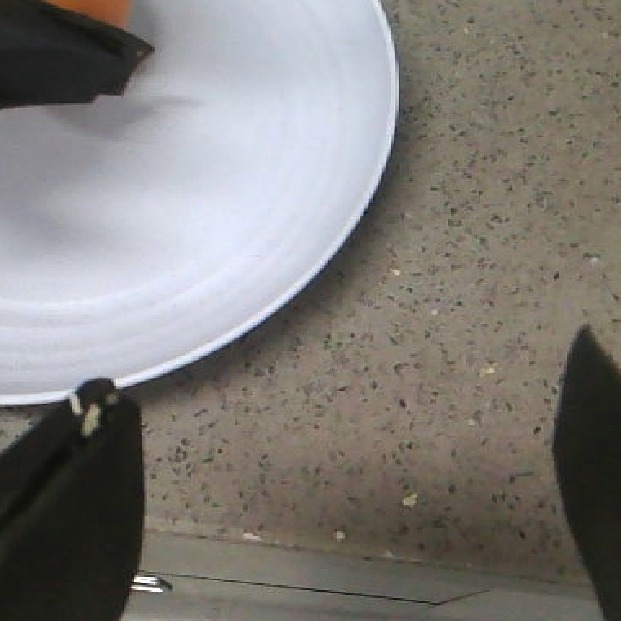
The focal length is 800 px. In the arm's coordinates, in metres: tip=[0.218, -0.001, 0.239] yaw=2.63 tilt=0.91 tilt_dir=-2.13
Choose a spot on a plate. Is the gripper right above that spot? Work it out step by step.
Plate: at (59, 245)
Spot straight below the gripper: (326, 565)
Offset right in the image ≈ -0.087 m
Offset up in the image ≈ 0.097 m
Image right, in the arm's axes = (cos(yaw), sin(yaw)) = (cos(2.63), sin(2.63)) = (-0.872, 0.490)
Image up, in the arm's axes = (-sin(yaw), cos(yaw)) = (-0.490, -0.872)
Move = offset right × image right + offset up × image up = -0.087 × (-0.872, 0.490) + 0.097 × (-0.490, -0.872) = (0.028, -0.127) m
New position = tip + move = (0.218, -0.001) + (0.028, -0.127) = (0.246, -0.128) m
Distance to move = √(0.028² + (-0.127)²) = 0.130 m
Lined up (within 0.02 m)? 0.130 ≥ 0.02, so no
